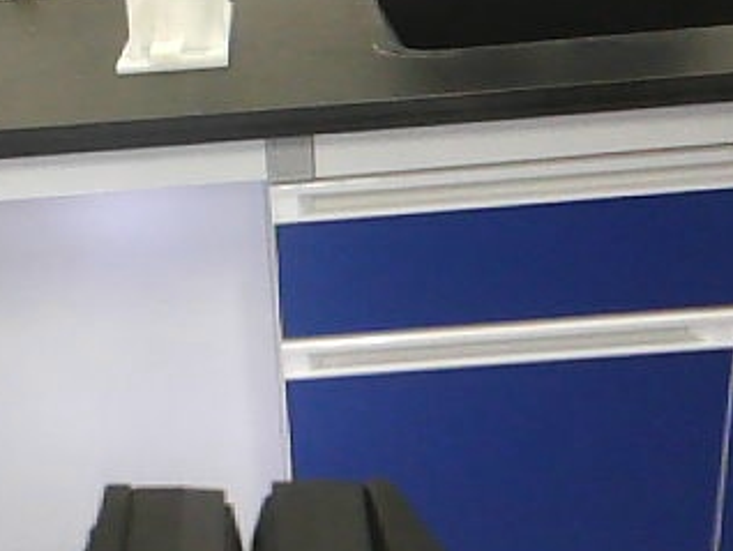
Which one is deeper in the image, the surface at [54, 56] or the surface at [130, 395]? the surface at [130, 395]
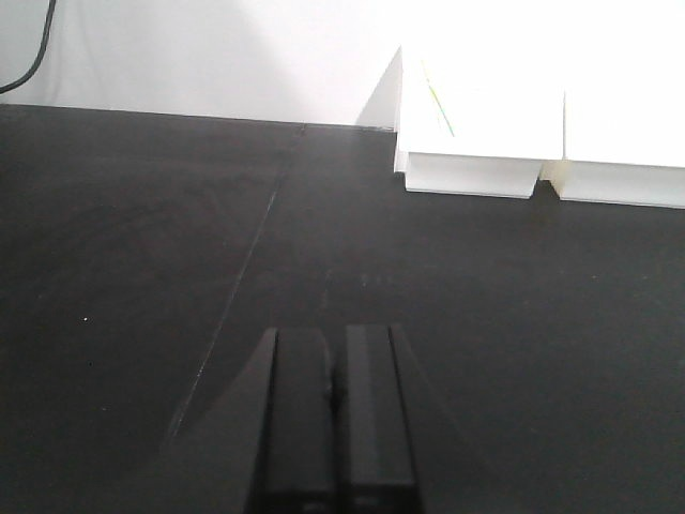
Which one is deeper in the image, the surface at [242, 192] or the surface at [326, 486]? the surface at [242, 192]
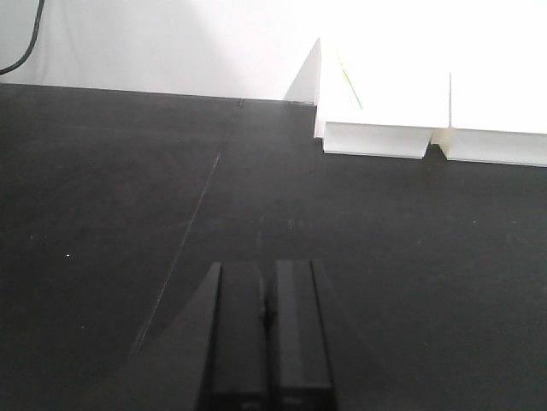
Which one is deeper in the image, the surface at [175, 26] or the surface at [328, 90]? the surface at [175, 26]
